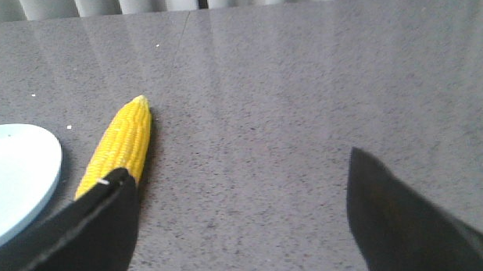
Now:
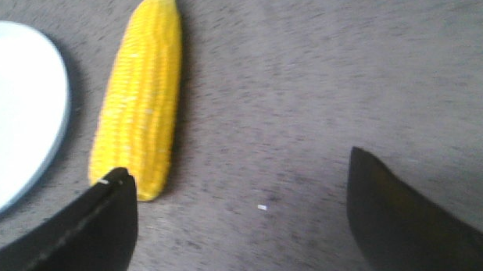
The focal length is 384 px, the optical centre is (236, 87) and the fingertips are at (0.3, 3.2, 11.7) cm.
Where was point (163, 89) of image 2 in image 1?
[135, 151]
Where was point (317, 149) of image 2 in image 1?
[244, 193]
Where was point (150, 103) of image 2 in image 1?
[125, 156]
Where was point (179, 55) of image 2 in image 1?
[148, 137]
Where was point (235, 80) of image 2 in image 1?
[188, 155]
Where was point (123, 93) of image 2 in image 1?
[106, 150]
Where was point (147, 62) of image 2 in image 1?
[126, 133]
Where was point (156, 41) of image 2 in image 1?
[134, 123]
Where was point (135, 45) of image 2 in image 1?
[119, 124]
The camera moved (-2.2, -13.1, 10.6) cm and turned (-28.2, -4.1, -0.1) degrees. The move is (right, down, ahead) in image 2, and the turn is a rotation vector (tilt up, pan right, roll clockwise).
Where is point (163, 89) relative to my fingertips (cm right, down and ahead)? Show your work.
Match in image 1: (135, 151)
Lens distortion: small
Corrected for the turn = (135, 151) rotated by (28.2, 4.1, 0.1) degrees = (161, -43)
Disparity in y = -43 − 89 = -132 px
Pixels from centre = -43 − 87 = -130 px
Depth = (focal length × move down − pixels from centre × move ahead) / disparity = (384 × (-13.1) − (-130) × 10.6) / (-132) = (-5030.4 − (-1378)) / (-132) = -3652.4 / (-132) = 27.7 cm
Right of the camera = (x − centre x) × depth / focal length = (163 − 236) × 27.7 / 384 = -5.3 cm
Down from the camera = (y − centre y) × depth / focal length = (89 − 87) × 27.7 / 384 = 0.1 cm
Offset = (right, down, depth) − fingertips = (-5.3, 0.1, 27.7) − (0.3, 3.2, 11.7) = (-5.6, -3.1, 16.0) cm
Would closing now pinch that exact spot? no
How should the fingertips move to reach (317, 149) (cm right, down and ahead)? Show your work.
Match in image 1: (244, 193)
Lens distortion: small
Corrected for the turn = (244, 193) rotated by (28.2, 4.1, 0.1) degrees = (272, 0)
Disparity in y = 0 − 149 = -149 px
Pixels from centre = 0 − 87 = -87 px
Depth = (focal length × move down − pixels from centre × move ahead) / disparity = (384 × (-13.1) − (-87) × 10.6) / (-149) = (-5030.4 − (-922.2)) / (-149) = -4108.2 / (-149) = 27.6 cm
Right of the camera = (x − centre x) × depth / focal length = (317 − 236) × 27.6 / 384 = 5.8 cm
Down from the camera = (y − centre y) × depth / focal length = (149 − 87) × 27.6 / 384 = 4.5 cm
Offset = (right, down, depth) − fingertips = (5.8, 4.5, 27.6) − (0.3, 3.2, 11.7) = (5.5, 1.3, 15.9) cm
Would closing now pinch that exact spot? no
